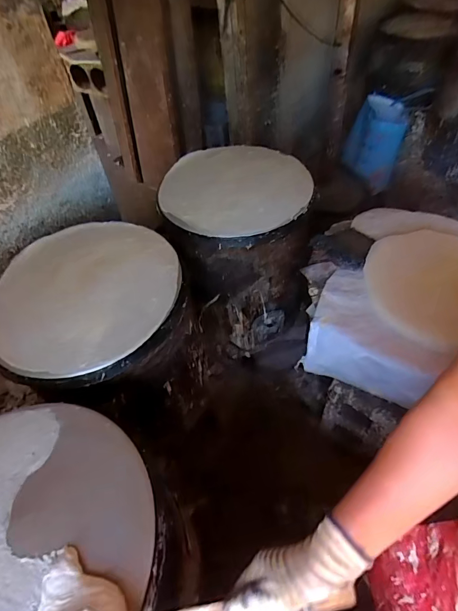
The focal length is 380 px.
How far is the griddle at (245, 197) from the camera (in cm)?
88.4
